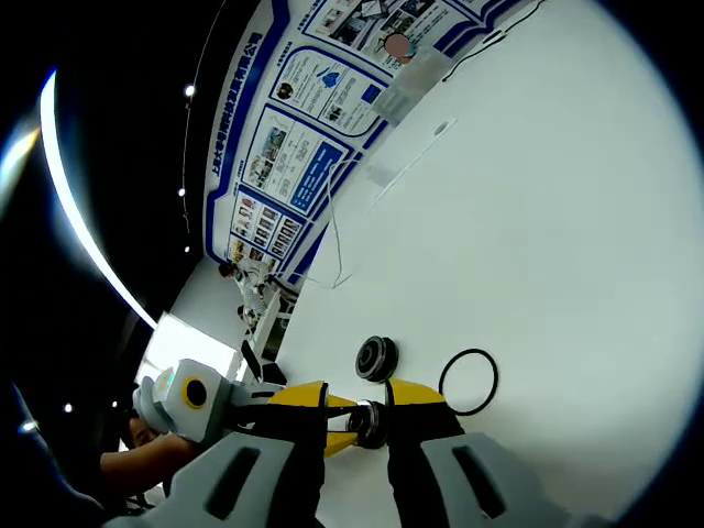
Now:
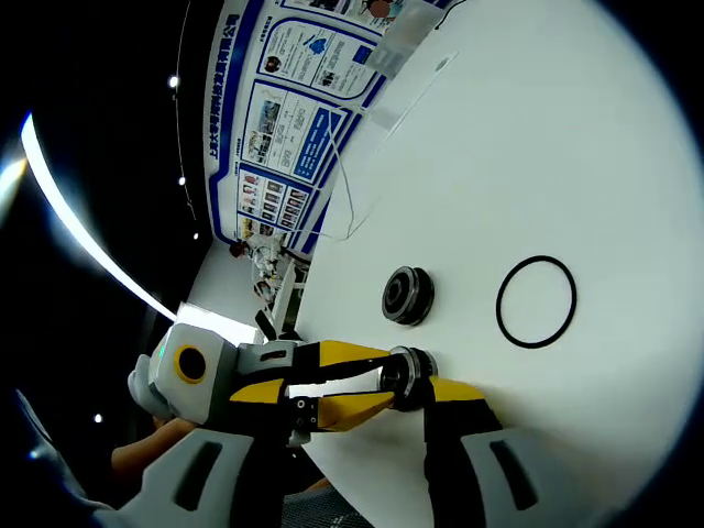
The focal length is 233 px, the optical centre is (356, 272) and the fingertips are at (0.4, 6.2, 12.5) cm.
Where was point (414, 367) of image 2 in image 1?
[374, 417]
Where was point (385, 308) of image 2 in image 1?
[358, 367]
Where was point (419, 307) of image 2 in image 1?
[384, 370]
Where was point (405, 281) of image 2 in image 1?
[375, 348]
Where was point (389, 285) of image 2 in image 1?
[363, 350]
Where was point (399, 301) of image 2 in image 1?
[369, 364]
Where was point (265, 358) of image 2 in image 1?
[256, 395]
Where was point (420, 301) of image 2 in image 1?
[386, 366]
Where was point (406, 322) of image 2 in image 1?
[373, 380]
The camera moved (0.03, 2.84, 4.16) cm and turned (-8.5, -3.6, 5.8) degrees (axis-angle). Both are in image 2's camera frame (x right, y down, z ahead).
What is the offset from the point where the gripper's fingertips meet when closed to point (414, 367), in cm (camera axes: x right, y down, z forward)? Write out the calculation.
In image 1: (374, 417)
Lens distortion: large, but it mostly cancels out here
Without the rotation = (374, 417) rotated by (8.5, 3.6, -5.8) degrees = (399, 371)
Parallax in x = 399 - 414 = -15 px
Pixels from centre = 399 - 356 = 43 px
Depth = (focal length * move right - pixels from centre * move ahead) / parallax = (233 * 0.03 - 43 * 4.16) / (-15) = (6.99 - 178.88) / (-15) = -171.89 / (-15) = 11.5 cm
Right of the camera ~ 3.1 cm
Down from the camera ~ 5.1 cm
Offset = (right, down, depth) - fingertips = (3.1, 5.1, 11.5) - (0.4, 6.2, 12.5) = (2.7, -1.1, -1.0) cm
Is that point where the fingertips would close? maybe
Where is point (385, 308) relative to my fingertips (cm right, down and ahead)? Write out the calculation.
In image 1: (358, 367)
Lens distortion: too large to triangulate
Depth by eye ~ 17.5 cm
Right of the camera = (x - centre x) * depth / focal length = (385 - 356) * 17.5 / 233 = 2.2 cm
Down from the camera = (y - centre y) * depth / focal length = (308 - 272) * 17.5 / 233 = 2.7 cm
Offset = (right, down, depth) - fingertips = (2.2, 2.7, 17.5) - (0.4, 6.2, 12.5) = (1.8, -3.5, 5.0) cm
Is that point where the fingertips would close? no
